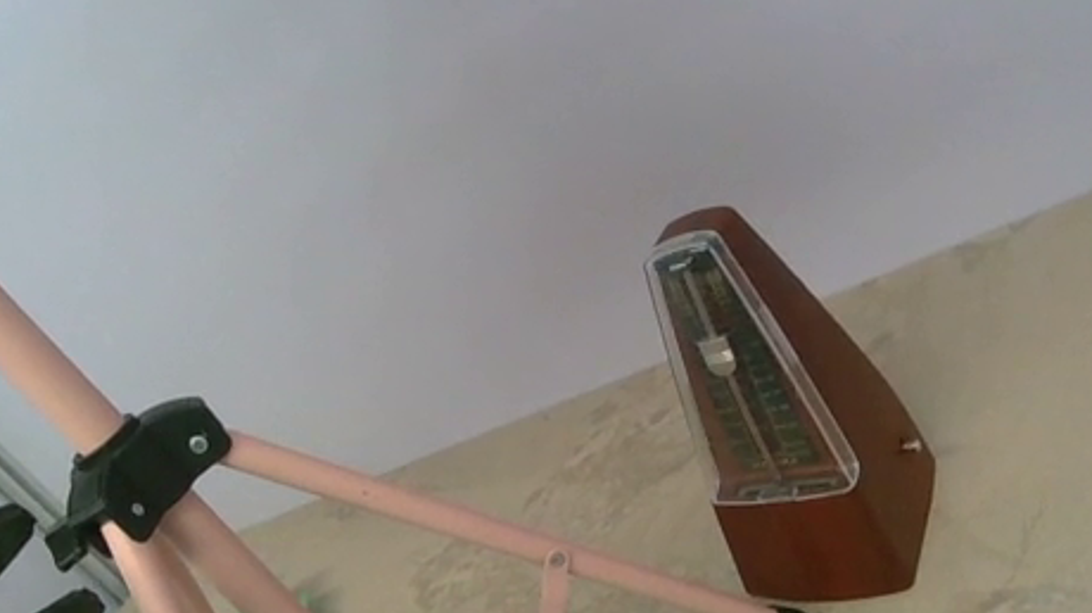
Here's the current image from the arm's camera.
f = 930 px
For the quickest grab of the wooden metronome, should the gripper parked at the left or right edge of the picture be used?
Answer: Right.
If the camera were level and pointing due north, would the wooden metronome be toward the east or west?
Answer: East.
